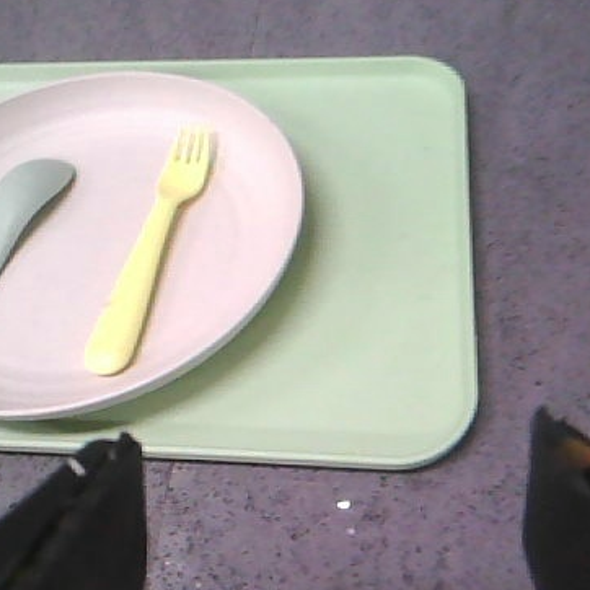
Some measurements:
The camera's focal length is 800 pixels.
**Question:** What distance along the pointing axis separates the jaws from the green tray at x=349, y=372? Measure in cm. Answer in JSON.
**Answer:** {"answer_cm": 21.8}

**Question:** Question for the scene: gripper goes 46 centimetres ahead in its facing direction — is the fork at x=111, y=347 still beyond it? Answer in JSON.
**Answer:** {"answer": false}

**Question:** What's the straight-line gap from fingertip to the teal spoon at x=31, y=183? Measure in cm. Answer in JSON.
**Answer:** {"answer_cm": 35.7}

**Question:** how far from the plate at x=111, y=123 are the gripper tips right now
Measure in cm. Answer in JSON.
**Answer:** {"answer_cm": 38.8}

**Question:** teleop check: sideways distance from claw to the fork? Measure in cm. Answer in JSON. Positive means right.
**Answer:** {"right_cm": -9.8}

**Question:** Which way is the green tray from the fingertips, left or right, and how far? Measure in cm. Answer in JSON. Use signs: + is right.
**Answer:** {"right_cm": 1.1}

